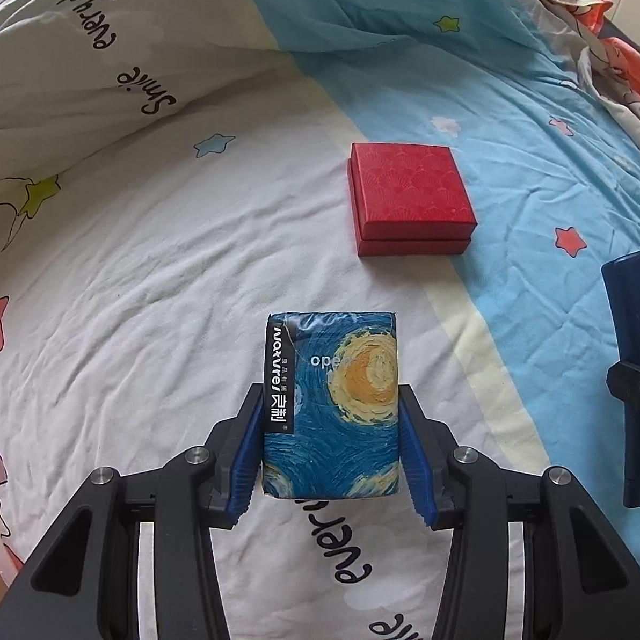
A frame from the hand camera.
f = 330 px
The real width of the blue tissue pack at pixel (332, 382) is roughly 0.043 m.
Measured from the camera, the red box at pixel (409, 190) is 0.179 m away.
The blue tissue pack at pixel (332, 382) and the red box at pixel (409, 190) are 0.128 m apart.
